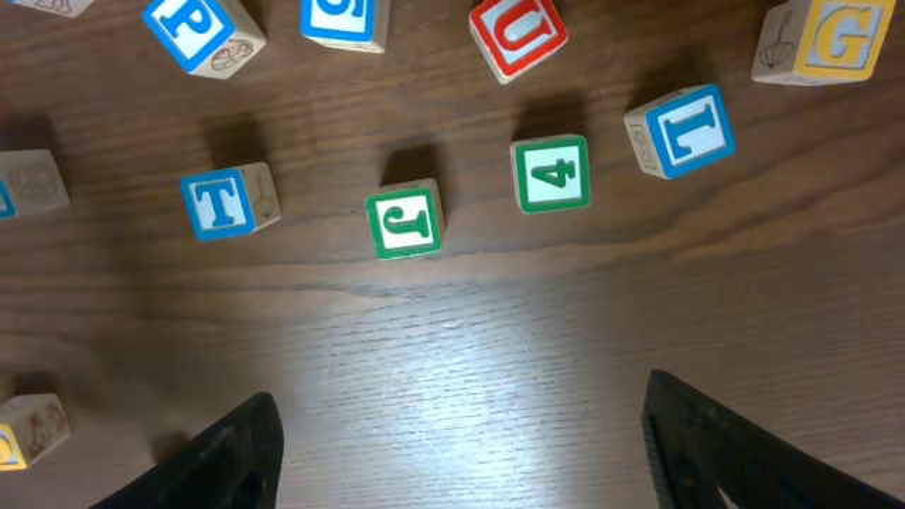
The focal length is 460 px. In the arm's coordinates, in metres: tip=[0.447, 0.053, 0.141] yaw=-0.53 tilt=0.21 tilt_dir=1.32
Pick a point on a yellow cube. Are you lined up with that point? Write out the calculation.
Yellow cube: at (36, 430)
Spot straight below the gripper: (466, 257)
Error right in the picture ~ -0.248 m
Error up in the picture ~ -0.106 m
Picture right, in the arm's axes = (cos(yaw), sin(yaw)) = (cos(-0.53), sin(-0.53)) = (0.863, -0.506)
Picture up, in the arm's axes = (-sin(yaw), cos(yaw)) = (0.506, 0.863)
Move = error right * picture right + error up * picture up = -0.248 * (0.863, -0.506) + (-0.106) * (0.506, 0.863) = (-0.268, 0.034) m
Goal = tip + move = (0.447, 0.053) + (-0.268, 0.034) = (0.179, 0.087) m
Distance to move = sqrt((-0.268)**2 + 0.034**2) = 0.270 m
Lined up (within 0.02 m)? 0.270 >= 0.02, so no
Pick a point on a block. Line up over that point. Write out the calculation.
Block: at (519, 34)
Spot straight below the gripper: (466, 257)
Error right in the picture ~ 0.020 m
Error up in the picture ~ 0.100 m
Picture right, in the arm's axes = (cos(yaw), sin(yaw)) = (cos(-0.53), sin(-0.53)) = (0.863, -0.506)
Picture up, in the arm's axes = (-sin(yaw), cos(yaw)) = (0.506, 0.863)
Move = error right * picture right + error up * picture up = 0.020 * (0.863, -0.506) + 0.100 * (0.506, 0.863) = (0.068, 0.076) m
Goal = tip + move = (0.447, 0.053) + (0.068, 0.076) = (0.515, 0.129) m
Distance to move = sqrt(0.068**2 + 0.076**2) = 0.102 m
Lined up to begin with (within 0.02 m)? 0.102 >= 0.02, so no
